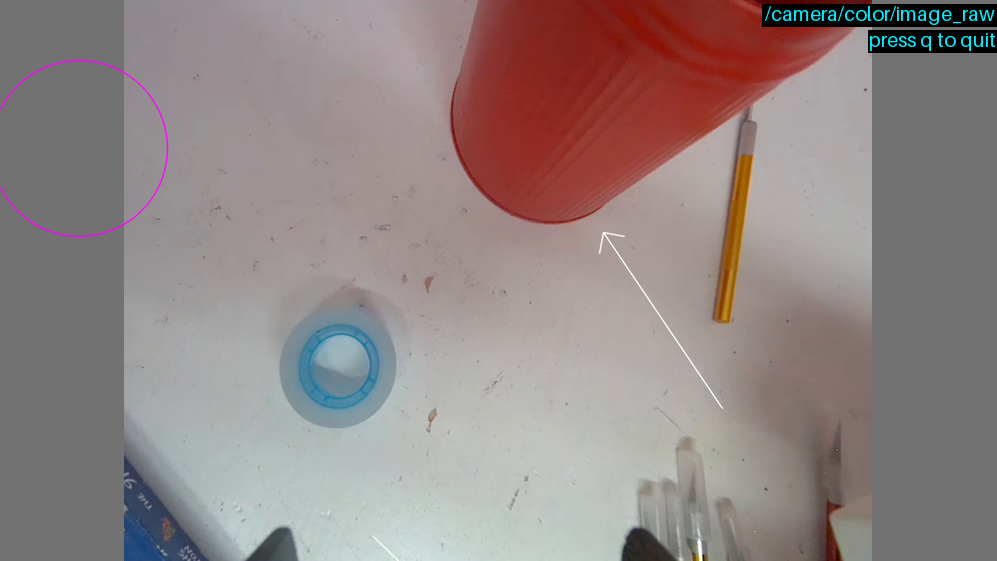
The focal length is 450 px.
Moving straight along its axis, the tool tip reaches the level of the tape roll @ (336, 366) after 11.7cm.
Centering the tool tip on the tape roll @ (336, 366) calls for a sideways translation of 5.8cm to the left.
